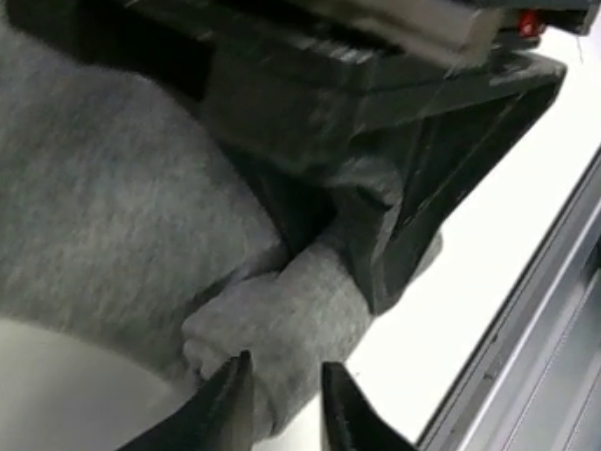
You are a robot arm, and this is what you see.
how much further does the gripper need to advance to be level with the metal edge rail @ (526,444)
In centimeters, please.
4.4 centimeters
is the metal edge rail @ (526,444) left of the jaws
no
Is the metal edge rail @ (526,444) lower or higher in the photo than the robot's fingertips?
lower
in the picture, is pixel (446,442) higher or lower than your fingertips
lower
